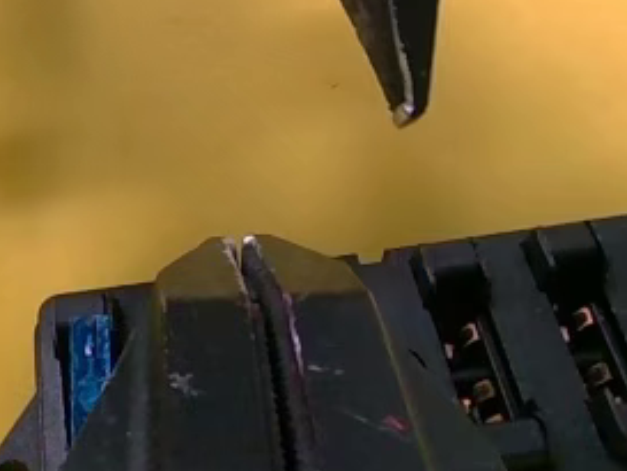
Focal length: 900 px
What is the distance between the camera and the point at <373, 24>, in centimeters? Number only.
12.7

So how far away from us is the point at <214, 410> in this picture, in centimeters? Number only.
6.6

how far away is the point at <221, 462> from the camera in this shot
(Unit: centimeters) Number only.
6.3

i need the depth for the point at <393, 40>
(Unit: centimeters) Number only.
12.2

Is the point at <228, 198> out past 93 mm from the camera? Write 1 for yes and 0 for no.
1

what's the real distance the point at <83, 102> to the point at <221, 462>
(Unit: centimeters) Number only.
10.9

